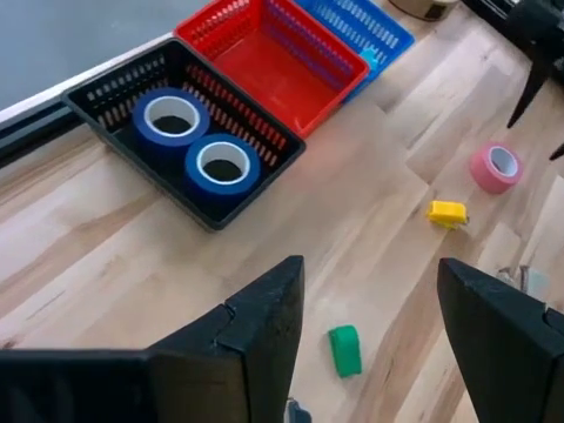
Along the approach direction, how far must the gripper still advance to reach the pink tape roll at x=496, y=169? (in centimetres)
approx. 34 centimetres
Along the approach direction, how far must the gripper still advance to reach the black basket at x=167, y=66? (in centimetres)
approx. 27 centimetres
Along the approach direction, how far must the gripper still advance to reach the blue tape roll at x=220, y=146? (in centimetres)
approx. 24 centimetres
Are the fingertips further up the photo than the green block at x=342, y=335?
yes
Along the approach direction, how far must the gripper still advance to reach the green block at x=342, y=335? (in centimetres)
approx. 16 centimetres
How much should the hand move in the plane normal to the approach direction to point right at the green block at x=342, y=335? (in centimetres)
left 1 centimetre, down 14 centimetres
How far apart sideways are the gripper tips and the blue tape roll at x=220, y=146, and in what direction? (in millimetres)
left 116 millimetres
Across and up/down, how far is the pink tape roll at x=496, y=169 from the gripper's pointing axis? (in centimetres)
right 18 centimetres, down 5 centimetres
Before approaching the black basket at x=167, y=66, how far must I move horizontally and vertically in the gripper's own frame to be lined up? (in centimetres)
left 17 centimetres, up 7 centimetres
